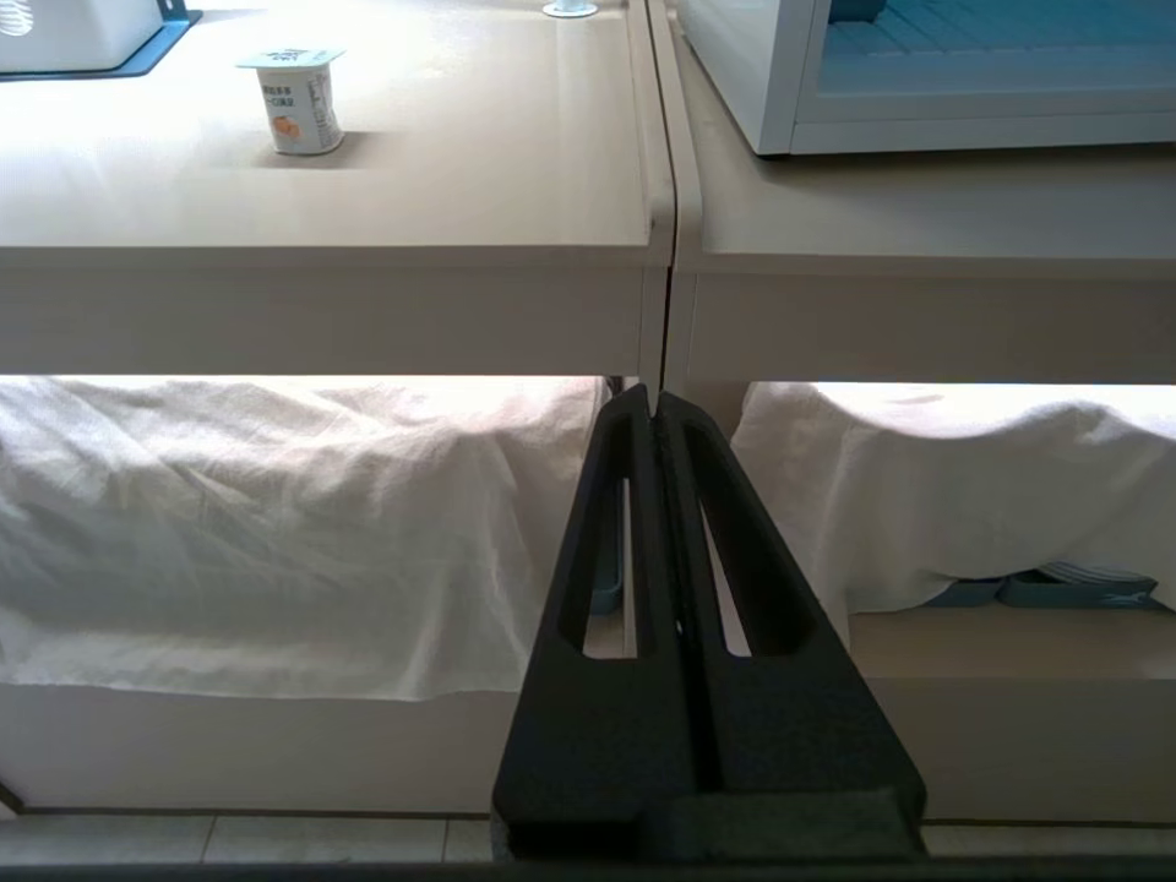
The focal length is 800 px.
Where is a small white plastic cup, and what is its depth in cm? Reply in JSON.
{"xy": [292, 69], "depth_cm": 52.4}
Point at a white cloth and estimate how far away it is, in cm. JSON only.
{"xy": [275, 537], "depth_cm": 80.4}
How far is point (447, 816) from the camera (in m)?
1.107
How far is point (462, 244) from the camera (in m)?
0.471
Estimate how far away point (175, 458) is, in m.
0.802
